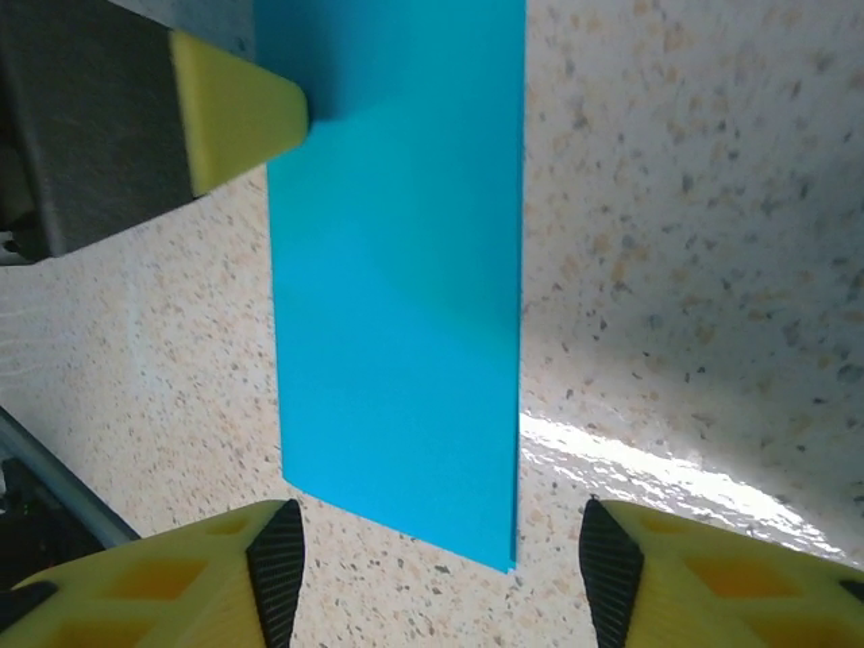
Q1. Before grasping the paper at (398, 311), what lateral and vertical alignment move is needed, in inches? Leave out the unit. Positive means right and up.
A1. [-0.5, 0.3]

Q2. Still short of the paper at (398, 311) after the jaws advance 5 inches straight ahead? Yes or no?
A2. no

